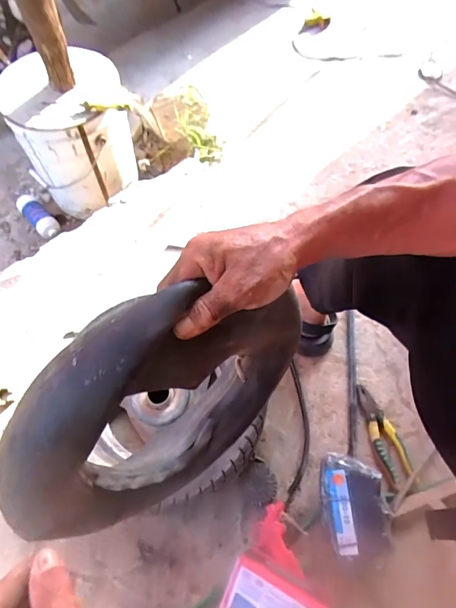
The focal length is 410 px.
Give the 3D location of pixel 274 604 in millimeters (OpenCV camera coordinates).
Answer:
(69, 443, 609)

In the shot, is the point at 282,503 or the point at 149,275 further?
the point at 149,275

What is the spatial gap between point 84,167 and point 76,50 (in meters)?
0.305

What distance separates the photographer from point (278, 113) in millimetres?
1359

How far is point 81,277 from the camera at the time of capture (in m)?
1.020

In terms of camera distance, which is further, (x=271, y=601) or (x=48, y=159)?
(x=48, y=159)

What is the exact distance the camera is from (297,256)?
1.040ft

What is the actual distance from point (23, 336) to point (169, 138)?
0.767 metres

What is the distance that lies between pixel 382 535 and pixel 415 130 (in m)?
1.033

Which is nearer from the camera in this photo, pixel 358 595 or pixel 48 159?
pixel 358 595

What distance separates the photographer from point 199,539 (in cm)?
72.8

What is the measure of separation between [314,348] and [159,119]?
0.961 metres

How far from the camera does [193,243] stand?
1.041 feet

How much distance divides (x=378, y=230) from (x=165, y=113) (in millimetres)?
1222

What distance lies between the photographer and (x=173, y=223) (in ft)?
3.580

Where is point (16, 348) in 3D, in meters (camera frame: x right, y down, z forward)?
(-0.474, 0.100, 0.919)

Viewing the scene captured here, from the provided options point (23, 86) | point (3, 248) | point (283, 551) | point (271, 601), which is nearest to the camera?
point (271, 601)

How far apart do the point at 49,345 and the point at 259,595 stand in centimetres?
64.8

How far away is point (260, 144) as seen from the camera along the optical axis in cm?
131.3

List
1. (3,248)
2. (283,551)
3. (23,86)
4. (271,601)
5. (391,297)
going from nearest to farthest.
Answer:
(391,297), (271,601), (283,551), (23,86), (3,248)

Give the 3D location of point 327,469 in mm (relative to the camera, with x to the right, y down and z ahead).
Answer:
(177, 294, 727)

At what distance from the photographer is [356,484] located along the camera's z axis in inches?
28.03

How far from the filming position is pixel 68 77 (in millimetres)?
997
